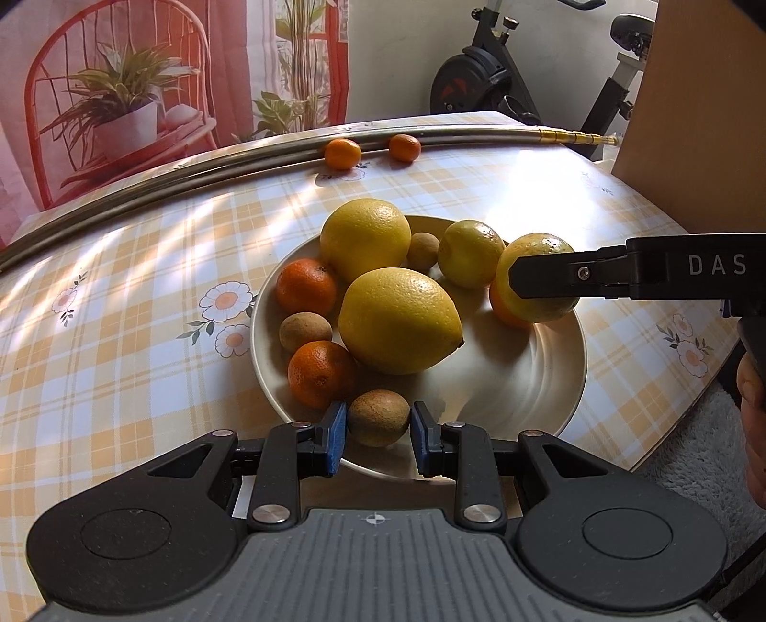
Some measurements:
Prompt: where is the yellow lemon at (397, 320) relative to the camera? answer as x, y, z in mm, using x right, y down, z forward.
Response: (9, -1, 158)

